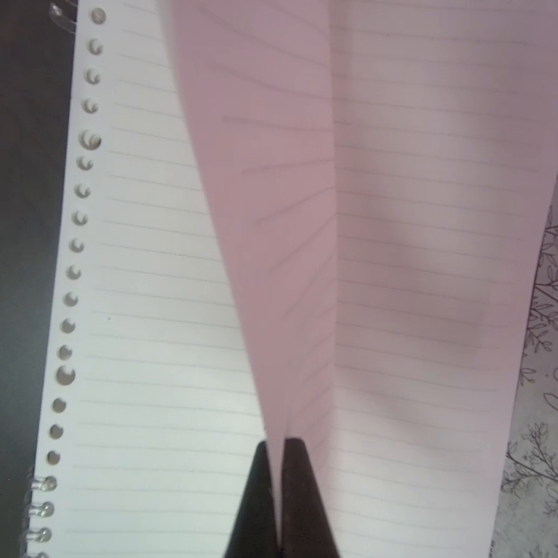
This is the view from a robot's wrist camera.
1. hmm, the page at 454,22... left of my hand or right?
right
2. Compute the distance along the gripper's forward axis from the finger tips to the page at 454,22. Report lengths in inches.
3
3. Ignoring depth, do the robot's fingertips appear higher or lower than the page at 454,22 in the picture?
lower
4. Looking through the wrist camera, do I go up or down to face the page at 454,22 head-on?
up
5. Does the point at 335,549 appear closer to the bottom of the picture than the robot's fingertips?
yes
